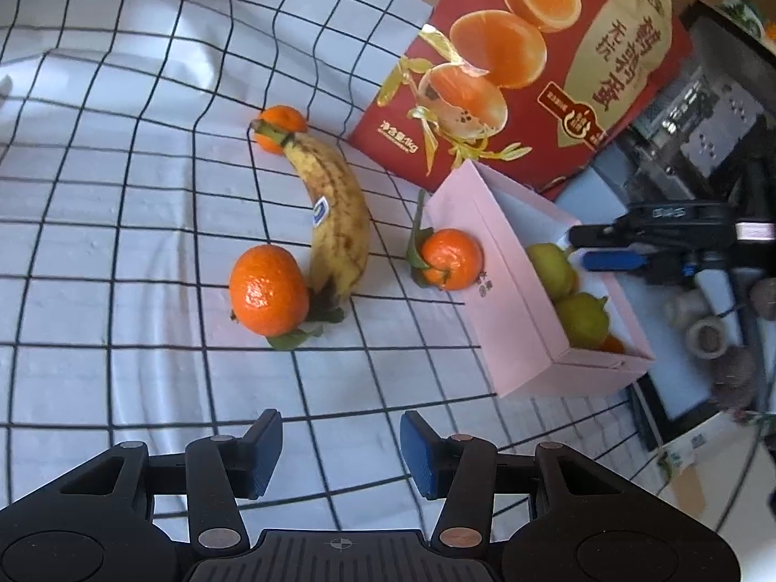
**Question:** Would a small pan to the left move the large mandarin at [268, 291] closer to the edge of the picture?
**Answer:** no

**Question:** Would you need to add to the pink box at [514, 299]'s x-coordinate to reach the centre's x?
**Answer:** no

